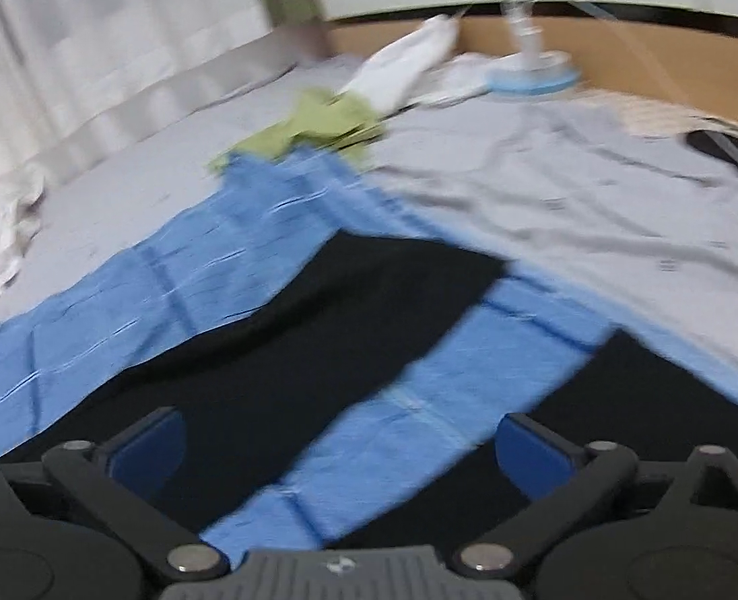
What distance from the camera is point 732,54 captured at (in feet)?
1.377

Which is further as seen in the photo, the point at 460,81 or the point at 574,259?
the point at 460,81

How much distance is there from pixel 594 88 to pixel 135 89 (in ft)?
4.257

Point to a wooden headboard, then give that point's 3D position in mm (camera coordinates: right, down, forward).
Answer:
(685,66), at (402, -288, 489)

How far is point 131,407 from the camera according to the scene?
0.394m

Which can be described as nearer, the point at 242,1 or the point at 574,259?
the point at 574,259

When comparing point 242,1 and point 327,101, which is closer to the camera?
point 327,101

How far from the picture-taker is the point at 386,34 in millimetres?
1099

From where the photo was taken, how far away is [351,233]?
508 mm

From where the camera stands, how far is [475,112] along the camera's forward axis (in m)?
0.675

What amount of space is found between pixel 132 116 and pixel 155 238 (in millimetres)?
984

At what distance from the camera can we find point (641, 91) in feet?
1.880

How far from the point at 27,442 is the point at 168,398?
17.5cm

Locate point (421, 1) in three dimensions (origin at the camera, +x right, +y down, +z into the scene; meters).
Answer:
(0.117, -0.617, 0.909)

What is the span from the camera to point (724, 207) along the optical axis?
35.4cm

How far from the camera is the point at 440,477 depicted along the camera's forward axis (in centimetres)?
26.6

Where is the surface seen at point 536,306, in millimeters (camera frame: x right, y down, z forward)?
(118, 5, 342)

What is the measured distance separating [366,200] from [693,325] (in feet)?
1.176
